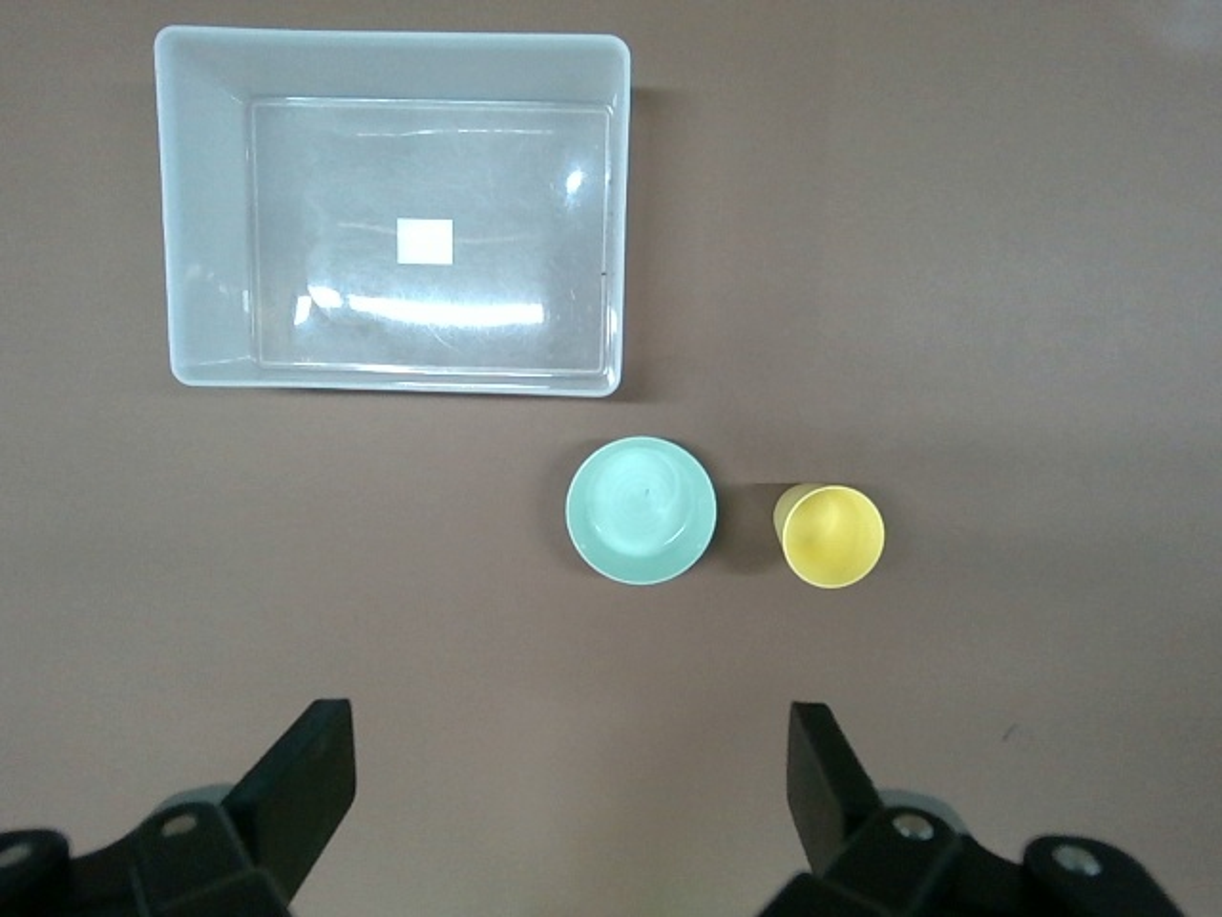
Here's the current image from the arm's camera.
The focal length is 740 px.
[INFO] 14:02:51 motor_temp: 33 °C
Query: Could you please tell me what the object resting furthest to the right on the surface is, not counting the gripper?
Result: A yellow cup
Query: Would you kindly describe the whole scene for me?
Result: A translucent rectangular bin sits at the upper left of a plain brownish surface, with a small mint-green bowl and a yellow cup below and to its right. The two black fingers of a gripper reach in from the bottom corners.
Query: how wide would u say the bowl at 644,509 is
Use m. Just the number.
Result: 0.125
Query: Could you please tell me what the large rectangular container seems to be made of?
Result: It seems to be made of translucent plastic.
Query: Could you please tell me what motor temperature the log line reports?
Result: 33 °C
